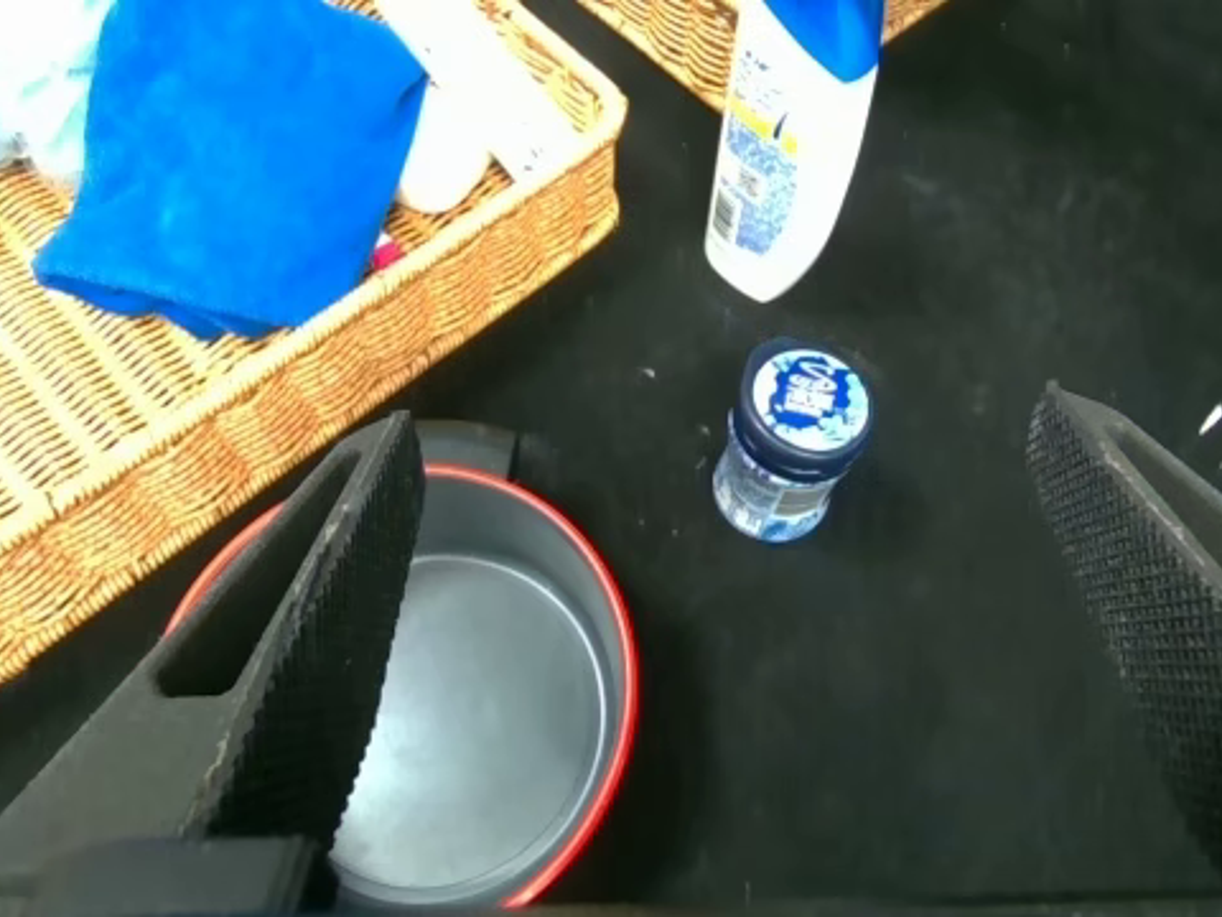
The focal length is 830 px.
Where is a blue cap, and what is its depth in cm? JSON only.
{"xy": [803, 419], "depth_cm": 27.7}
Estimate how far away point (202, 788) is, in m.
0.065
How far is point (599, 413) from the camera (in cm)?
36.2
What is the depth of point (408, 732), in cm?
30.0
